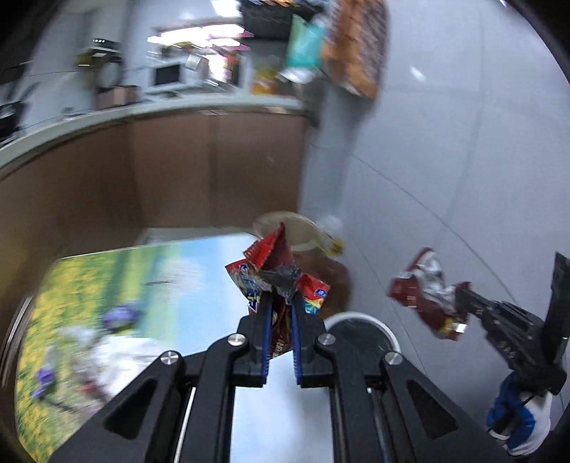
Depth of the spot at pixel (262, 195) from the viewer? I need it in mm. 1139
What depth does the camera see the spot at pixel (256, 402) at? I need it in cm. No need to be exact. 23
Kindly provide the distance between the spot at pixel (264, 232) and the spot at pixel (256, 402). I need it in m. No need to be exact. 0.76
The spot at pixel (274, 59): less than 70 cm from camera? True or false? False
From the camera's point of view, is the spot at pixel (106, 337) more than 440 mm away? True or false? False
